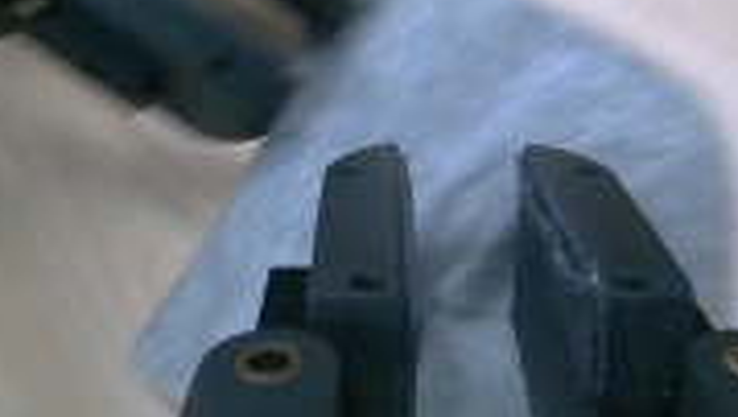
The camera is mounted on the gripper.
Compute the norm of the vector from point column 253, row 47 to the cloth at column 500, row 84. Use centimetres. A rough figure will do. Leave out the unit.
4

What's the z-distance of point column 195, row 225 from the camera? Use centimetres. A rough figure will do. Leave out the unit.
16

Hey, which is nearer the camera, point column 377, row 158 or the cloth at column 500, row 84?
point column 377, row 158

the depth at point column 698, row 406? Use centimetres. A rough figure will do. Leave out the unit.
7

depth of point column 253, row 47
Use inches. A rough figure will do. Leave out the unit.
5

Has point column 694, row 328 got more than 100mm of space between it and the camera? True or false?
False.

